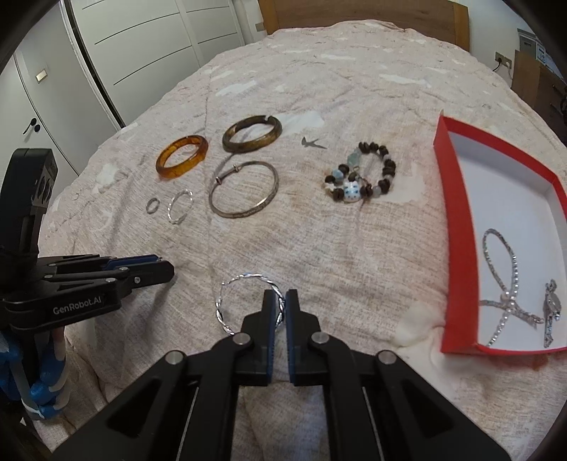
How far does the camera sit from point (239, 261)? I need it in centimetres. 15.4 centimetres
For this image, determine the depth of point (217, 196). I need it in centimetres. 20.0 centimetres
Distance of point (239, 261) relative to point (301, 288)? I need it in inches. 2.0 inches
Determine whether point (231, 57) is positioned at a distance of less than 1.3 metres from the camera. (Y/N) Y
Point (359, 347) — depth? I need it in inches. 4.1 inches
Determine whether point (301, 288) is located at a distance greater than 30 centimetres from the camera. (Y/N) N
